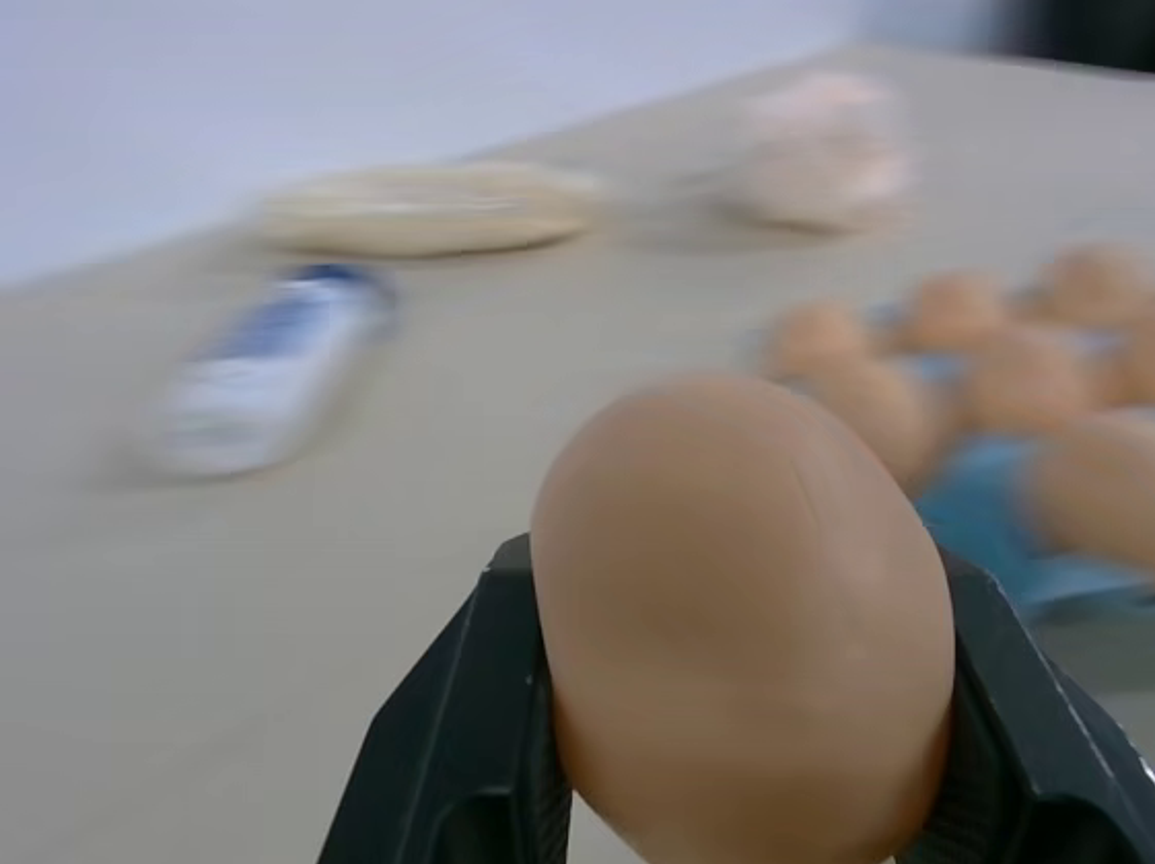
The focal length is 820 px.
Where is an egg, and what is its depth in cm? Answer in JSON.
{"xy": [744, 581], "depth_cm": 6.1}
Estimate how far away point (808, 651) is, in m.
0.06
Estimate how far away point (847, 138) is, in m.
0.41
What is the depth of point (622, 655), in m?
0.06
